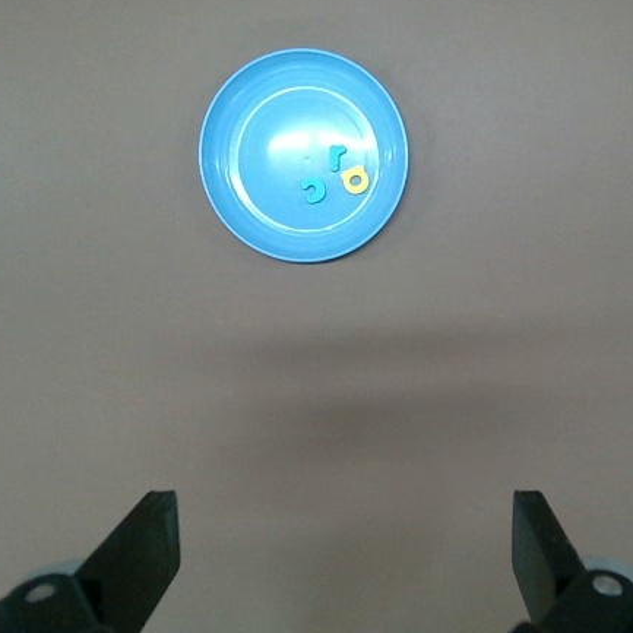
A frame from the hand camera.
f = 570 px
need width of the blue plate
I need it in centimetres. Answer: about 19.6 cm
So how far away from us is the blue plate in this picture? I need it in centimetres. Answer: about 54.4 cm
